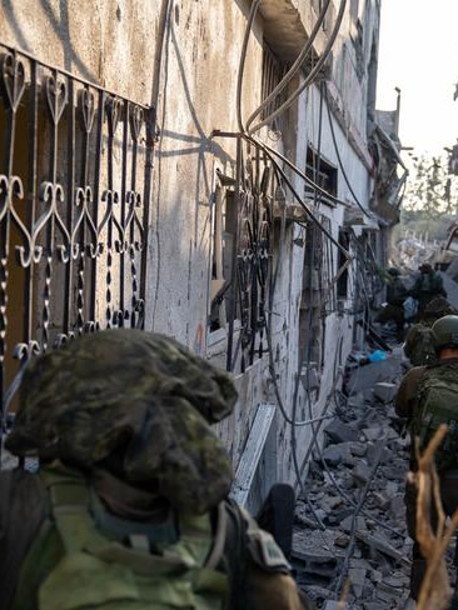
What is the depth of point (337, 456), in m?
9.453
